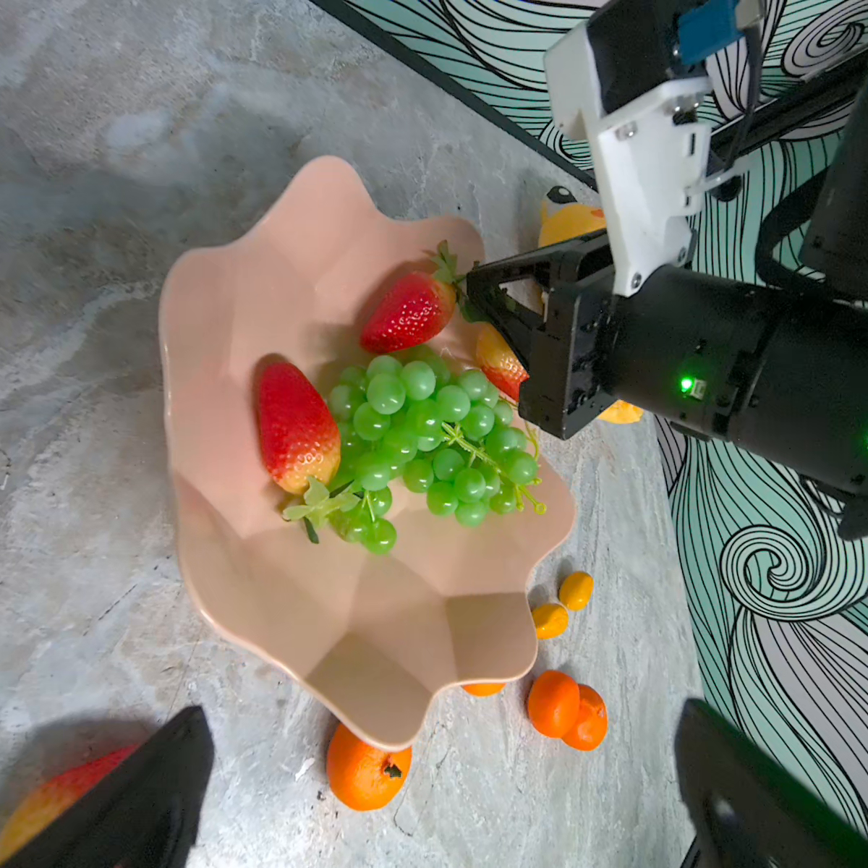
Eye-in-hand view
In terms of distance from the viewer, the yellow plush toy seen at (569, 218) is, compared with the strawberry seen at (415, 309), farther.
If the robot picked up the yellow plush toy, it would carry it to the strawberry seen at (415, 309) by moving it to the left in the frame.
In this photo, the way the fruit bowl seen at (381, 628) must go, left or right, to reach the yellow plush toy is right.
